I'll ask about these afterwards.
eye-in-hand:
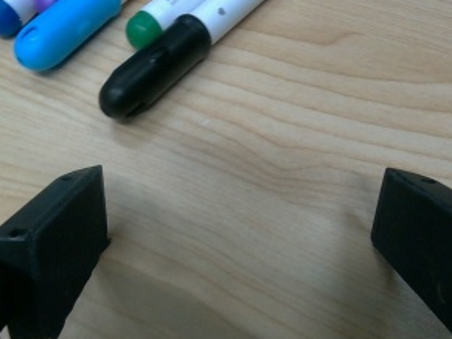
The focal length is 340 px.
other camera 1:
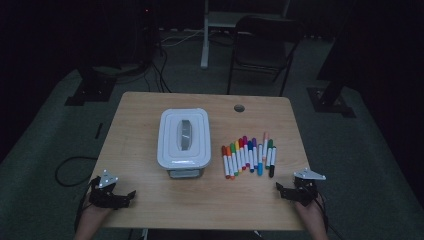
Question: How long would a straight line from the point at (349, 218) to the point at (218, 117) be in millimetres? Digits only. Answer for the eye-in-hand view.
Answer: 55

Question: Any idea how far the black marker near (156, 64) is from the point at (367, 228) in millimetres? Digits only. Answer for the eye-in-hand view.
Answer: 85

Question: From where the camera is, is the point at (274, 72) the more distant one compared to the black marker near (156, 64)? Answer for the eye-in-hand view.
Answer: yes

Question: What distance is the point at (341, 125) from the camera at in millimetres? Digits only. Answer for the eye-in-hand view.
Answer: 122

